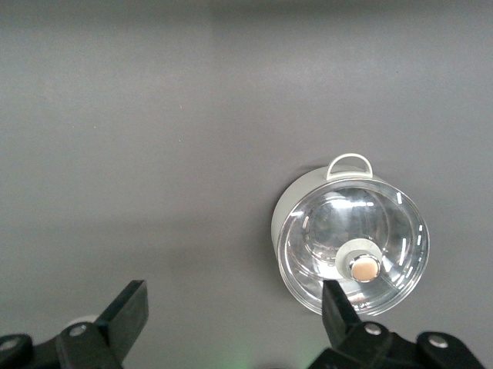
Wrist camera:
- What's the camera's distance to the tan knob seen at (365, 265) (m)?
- 0.418 metres
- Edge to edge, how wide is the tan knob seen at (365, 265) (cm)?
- 4.2 centimetres
